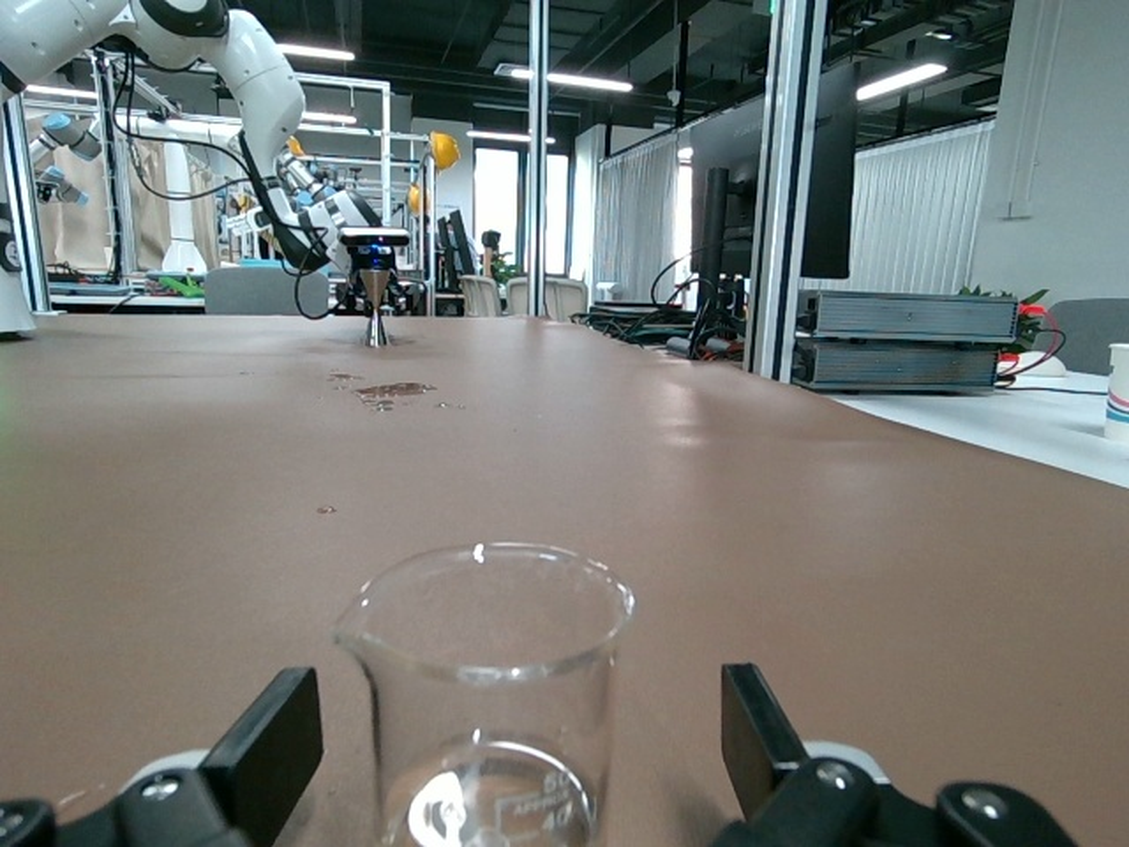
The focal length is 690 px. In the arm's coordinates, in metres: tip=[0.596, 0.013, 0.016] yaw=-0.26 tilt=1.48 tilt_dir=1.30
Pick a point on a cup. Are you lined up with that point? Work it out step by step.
Cup: at (484, 644)
Where the gripper would land, going straight down: (520, 757)
Gap right in the image ~ -0.015 m
Gap up in the image ~ 0.053 m
Image right, in the arm's axes = (cos(yaw), sin(yaw)) = (cos(-0.26), sin(-0.26)) = (0.966, -0.257)
Image up, in the arm's axes = (-sin(yaw), cos(yaw)) = (0.257, 0.966)
Move = gap right * image right + gap up * image up = -0.015 * (0.966, -0.257) + 0.053 * (0.257, 0.966) = (-0.001, 0.055) m
New position = tip + move = (0.596, 0.013) + (-0.001, 0.055) = (0.595, 0.068) m
Length of the move = sqrt((-0.001)**2 + 0.055**2) = 0.055 m
Lined up (within 0.02 m)? 0.055 >= 0.02, so no
